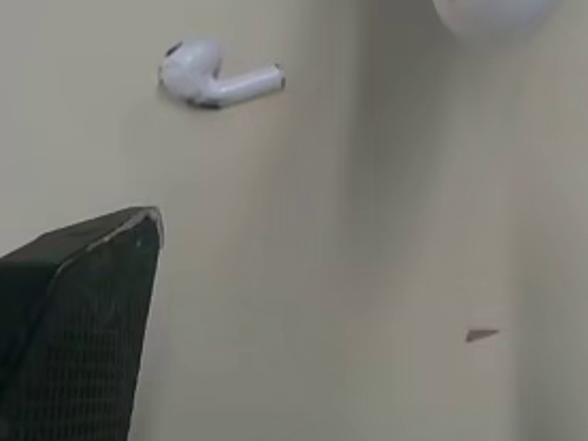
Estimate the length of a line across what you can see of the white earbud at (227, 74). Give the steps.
True span ≈ 2.9 cm
Edge pixels: (160, 74), (284, 74)
Apparent span = 284 - 160 = 124 px
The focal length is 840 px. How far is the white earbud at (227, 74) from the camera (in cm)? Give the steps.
Depth = focal length · true span / apparent span = 840 · 2.9 / 124 = 19.6 cm
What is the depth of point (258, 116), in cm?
20.1
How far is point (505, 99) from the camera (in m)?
0.202
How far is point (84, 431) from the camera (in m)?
0.074
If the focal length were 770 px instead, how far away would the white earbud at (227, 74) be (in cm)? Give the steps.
Depth = focal length · true span / apparent span = 770 · 2.9 / 124 = 18.0 cm
